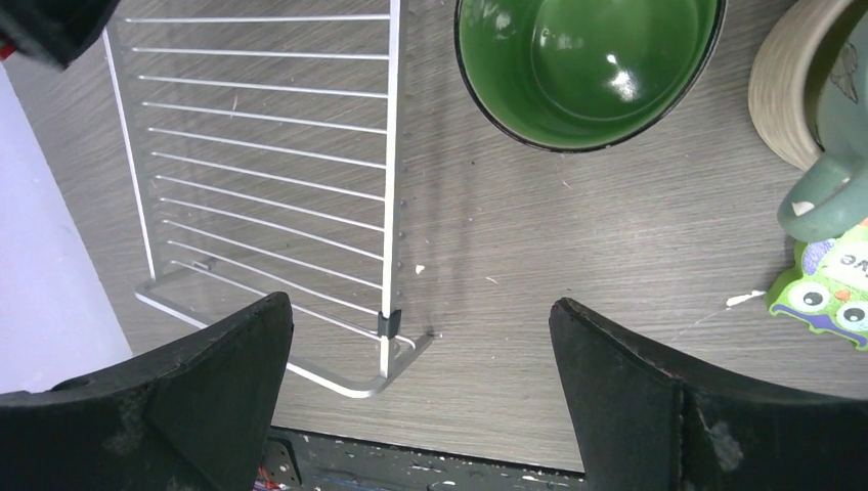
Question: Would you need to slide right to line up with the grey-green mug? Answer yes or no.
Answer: Yes.

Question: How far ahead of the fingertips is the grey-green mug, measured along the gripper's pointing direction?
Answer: 0.014 meters.

